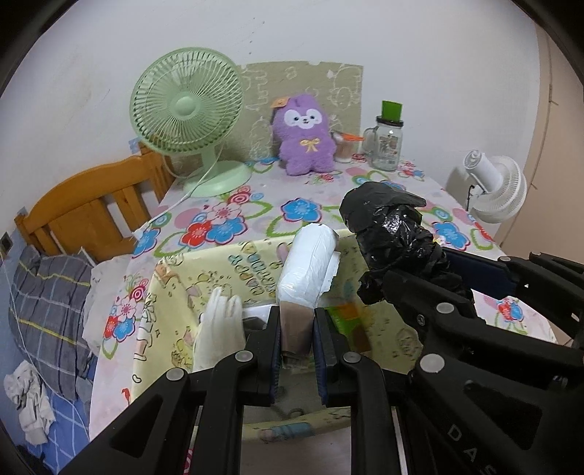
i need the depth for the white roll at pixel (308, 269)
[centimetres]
12.8 cm
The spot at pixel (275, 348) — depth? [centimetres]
8.8 cm
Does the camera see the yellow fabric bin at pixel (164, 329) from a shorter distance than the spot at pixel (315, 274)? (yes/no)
no
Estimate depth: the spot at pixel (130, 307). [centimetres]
25.8 cm
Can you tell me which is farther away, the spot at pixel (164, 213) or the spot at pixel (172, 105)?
the spot at pixel (164, 213)
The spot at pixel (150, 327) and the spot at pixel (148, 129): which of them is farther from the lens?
the spot at pixel (148, 129)
